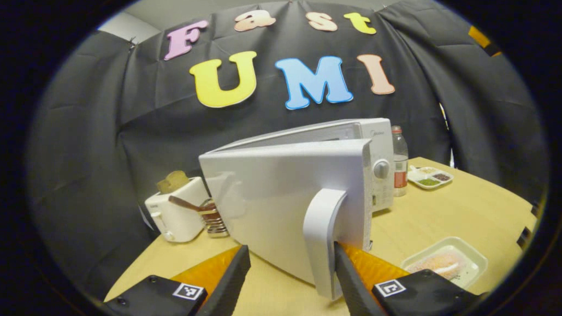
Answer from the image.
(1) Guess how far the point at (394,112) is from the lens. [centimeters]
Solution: About 81.1 centimeters.
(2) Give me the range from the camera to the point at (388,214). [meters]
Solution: About 0.386 meters.
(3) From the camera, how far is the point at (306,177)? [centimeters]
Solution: About 14.2 centimeters.
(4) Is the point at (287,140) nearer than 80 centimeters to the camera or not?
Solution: Yes.
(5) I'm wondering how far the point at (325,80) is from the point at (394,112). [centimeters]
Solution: About 44.0 centimeters.
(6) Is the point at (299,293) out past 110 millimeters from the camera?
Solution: Yes.
